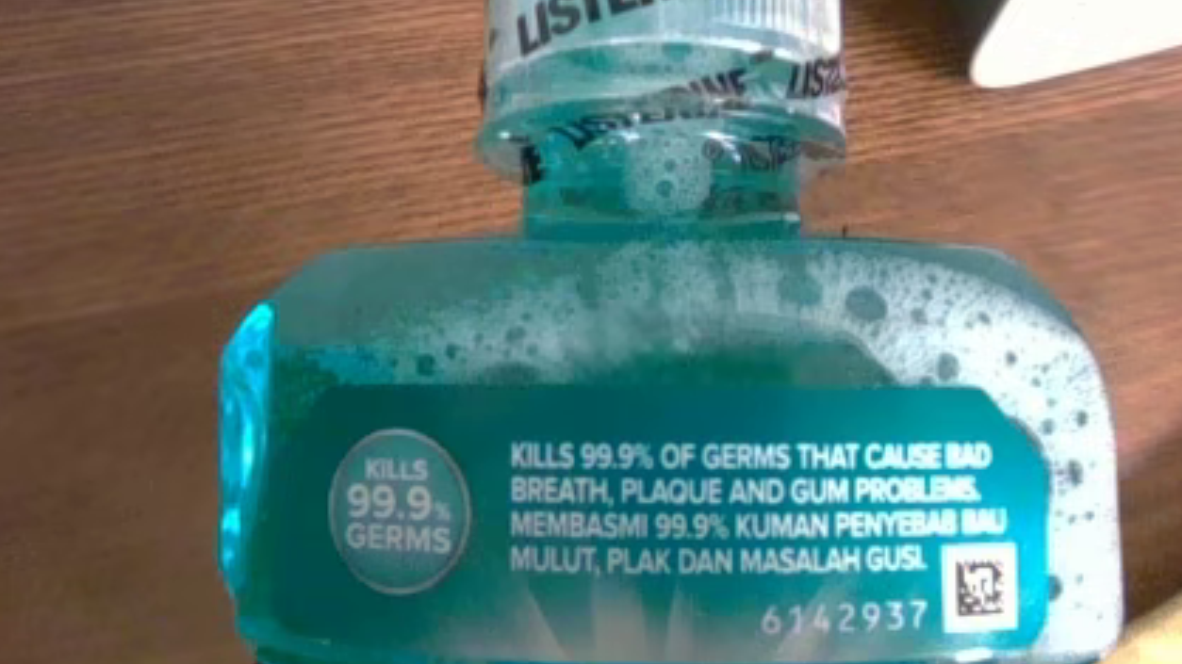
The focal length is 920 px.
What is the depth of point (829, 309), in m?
0.065
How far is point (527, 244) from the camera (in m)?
0.070
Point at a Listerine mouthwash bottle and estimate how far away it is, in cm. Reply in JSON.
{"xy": [668, 538], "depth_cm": 6.2}
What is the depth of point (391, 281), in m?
0.069
